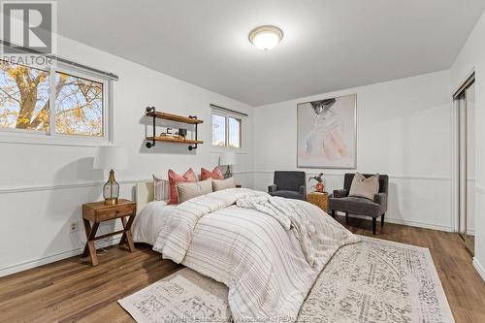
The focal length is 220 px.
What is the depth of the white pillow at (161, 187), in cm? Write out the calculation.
Opposite edges: (154, 174), (155, 200)
Physical span ≈ 38.1 cm
Span in pixels = √((155 − 154)² + (200 − 174)²) = 26 px
Depth = focal length × physical span / span in pixels = 220 × 38.1 / 26 = 322.4 cm
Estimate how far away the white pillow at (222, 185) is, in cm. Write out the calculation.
Opposite edges: (212, 186), (235, 182)
Physical span ≈ 36.1 cm
Span in pixels = √((235 − 212)² + (186 − 182)²) = 23 px
Depth = focal length × physical span / span in pixels = 220 × 36.1 / 23 = 345.3 cm
